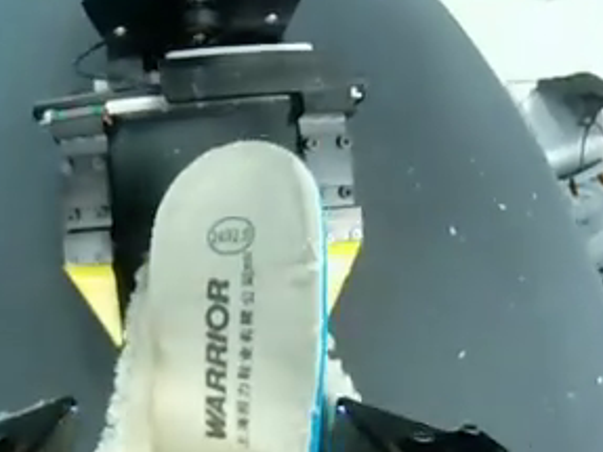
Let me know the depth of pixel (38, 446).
6.6cm
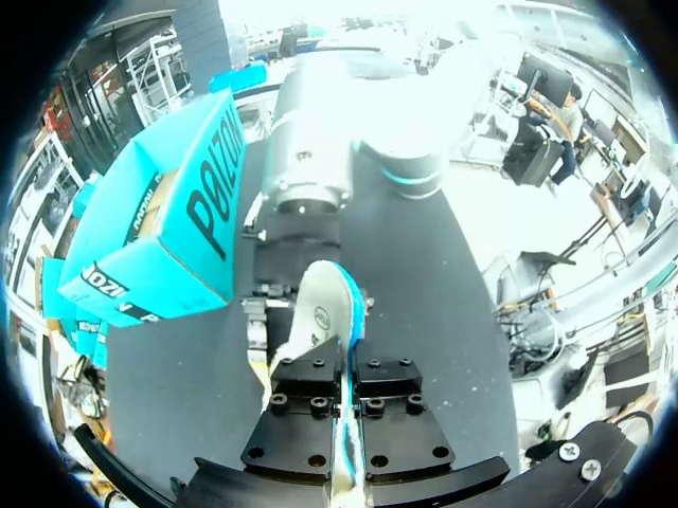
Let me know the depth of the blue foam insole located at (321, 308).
13.7cm
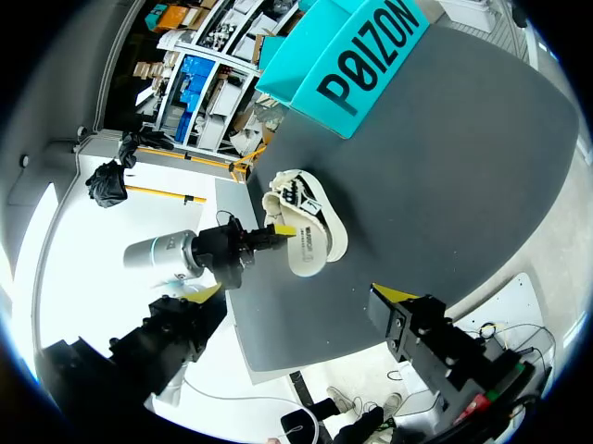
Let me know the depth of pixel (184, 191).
202.5cm
